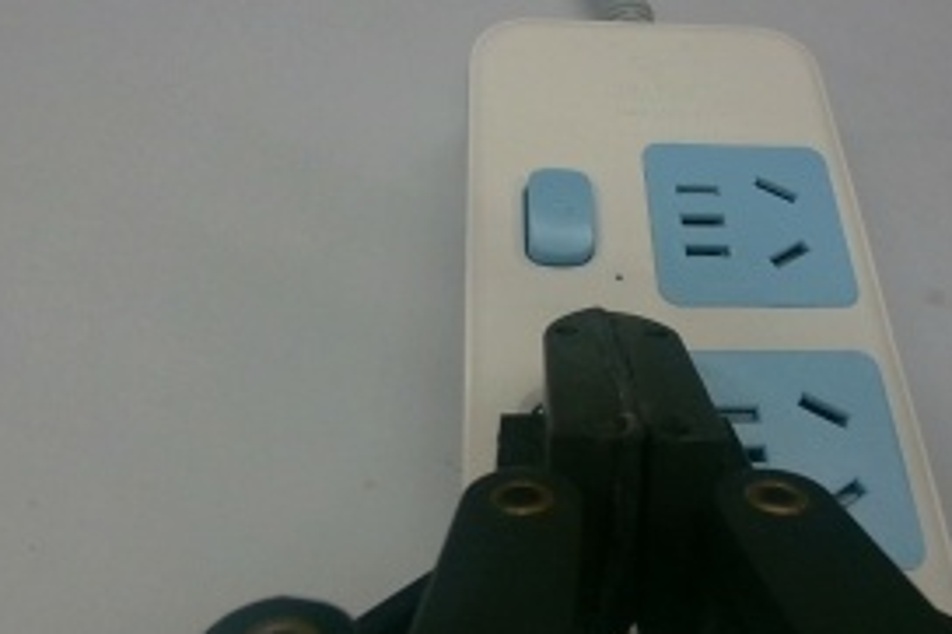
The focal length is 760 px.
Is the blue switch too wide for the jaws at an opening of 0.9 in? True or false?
false
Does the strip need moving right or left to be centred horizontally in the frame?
left
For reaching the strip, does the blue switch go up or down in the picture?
up
